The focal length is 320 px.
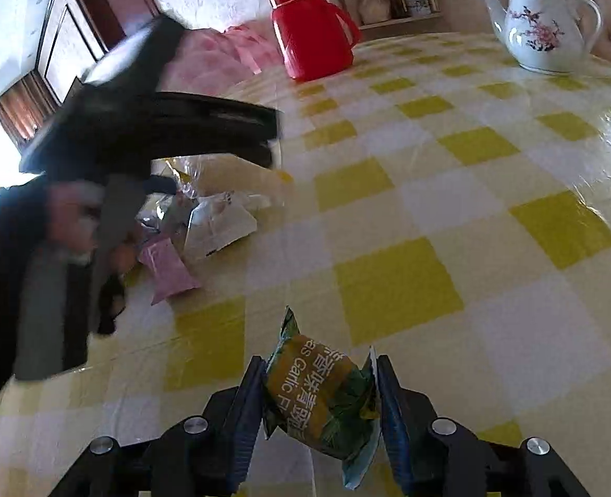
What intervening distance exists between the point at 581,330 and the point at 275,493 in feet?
0.496

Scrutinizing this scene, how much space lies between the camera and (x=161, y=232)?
259 mm

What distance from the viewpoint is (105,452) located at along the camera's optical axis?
0.181 feet

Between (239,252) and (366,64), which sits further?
(366,64)

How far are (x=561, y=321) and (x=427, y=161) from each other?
159 millimetres

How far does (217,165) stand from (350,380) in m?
0.194

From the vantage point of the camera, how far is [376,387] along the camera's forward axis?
9.8 centimetres

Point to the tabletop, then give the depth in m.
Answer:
[475,232], 0.164 m

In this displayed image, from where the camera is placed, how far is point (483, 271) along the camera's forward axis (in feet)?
0.473

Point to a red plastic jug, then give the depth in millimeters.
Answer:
[313, 28], 502 millimeters

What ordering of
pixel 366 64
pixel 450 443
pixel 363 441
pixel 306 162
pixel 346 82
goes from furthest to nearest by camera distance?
1. pixel 366 64
2. pixel 346 82
3. pixel 306 162
4. pixel 363 441
5. pixel 450 443

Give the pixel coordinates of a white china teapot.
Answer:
[548,23]

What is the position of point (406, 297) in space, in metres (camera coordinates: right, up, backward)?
(0.050, -0.023, -0.150)

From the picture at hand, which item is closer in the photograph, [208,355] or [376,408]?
[376,408]

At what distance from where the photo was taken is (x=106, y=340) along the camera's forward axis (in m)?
0.214

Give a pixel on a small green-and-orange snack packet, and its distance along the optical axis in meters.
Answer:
(318,399), 0.095 meters

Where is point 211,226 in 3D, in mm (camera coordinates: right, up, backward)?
(-67, 17, -222)

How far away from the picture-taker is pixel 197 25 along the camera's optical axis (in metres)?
1.296

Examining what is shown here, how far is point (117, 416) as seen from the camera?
0.511 feet

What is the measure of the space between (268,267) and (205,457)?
14.5 centimetres

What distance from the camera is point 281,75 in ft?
2.358
